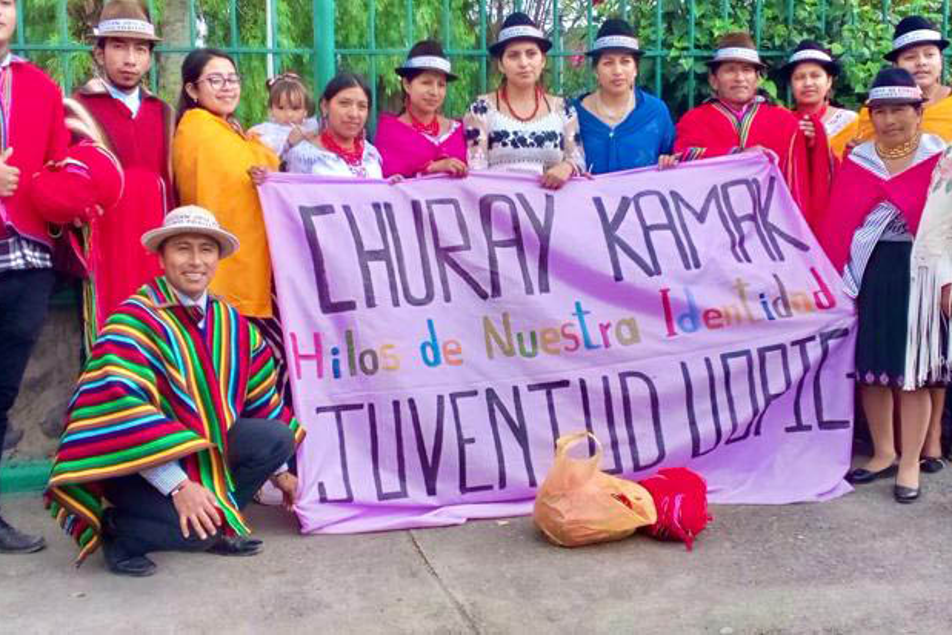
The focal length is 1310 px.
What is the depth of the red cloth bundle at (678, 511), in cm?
455.5
